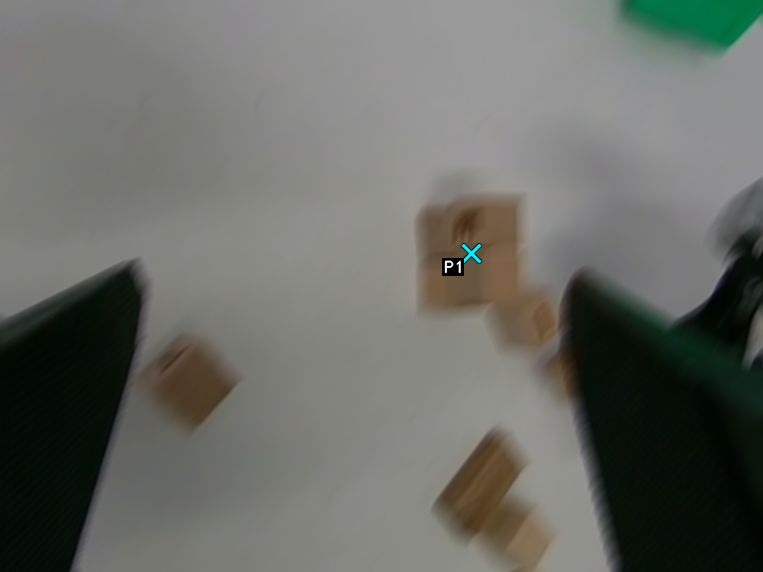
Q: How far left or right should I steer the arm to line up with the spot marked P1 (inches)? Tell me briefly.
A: Should be 2.3 inches right.
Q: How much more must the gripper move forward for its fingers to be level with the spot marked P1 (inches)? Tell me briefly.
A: Roughly 6.2 inches ahead of the tips.
